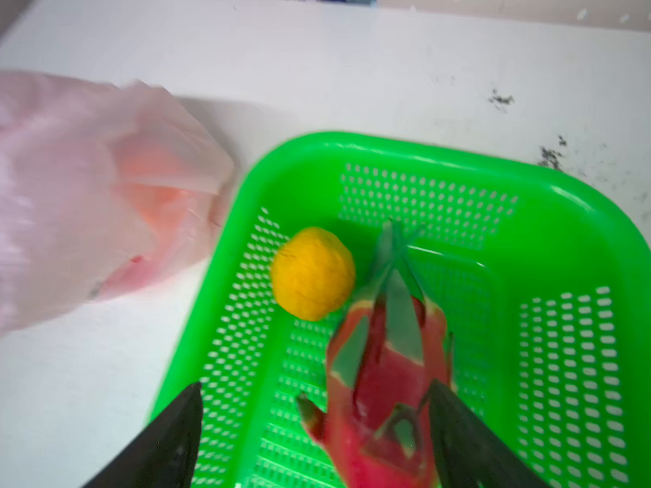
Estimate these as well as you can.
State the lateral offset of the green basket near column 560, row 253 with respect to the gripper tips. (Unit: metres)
right: 0.178
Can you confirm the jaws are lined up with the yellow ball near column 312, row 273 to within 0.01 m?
No.
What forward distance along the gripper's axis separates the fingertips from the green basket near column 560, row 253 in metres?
0.107
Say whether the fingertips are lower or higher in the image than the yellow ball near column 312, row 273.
Lower.
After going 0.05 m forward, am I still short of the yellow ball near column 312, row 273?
Yes.
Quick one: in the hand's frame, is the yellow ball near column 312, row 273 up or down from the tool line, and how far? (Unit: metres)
down: 0.026
